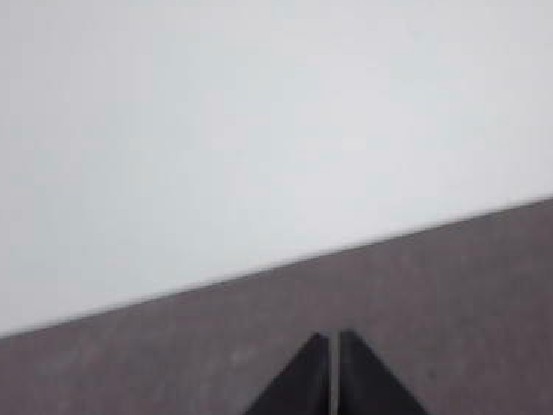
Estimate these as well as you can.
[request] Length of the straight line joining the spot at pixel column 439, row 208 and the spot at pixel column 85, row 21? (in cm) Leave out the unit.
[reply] 43.5
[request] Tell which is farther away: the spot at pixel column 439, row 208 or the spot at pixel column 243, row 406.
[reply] spot at pixel column 439, row 208
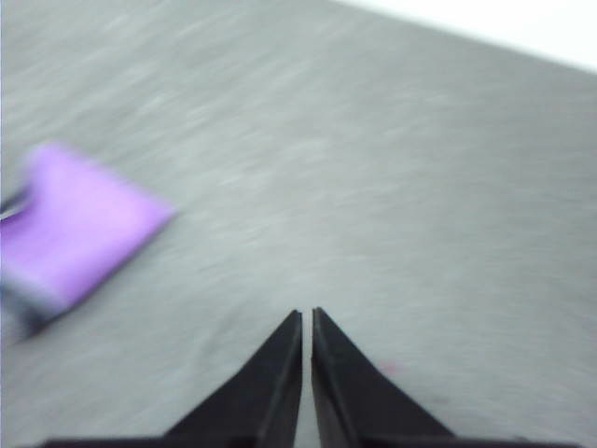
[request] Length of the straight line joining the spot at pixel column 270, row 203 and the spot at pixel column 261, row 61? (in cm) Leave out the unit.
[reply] 26.3
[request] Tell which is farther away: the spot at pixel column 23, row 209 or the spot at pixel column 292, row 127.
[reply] spot at pixel column 292, row 127
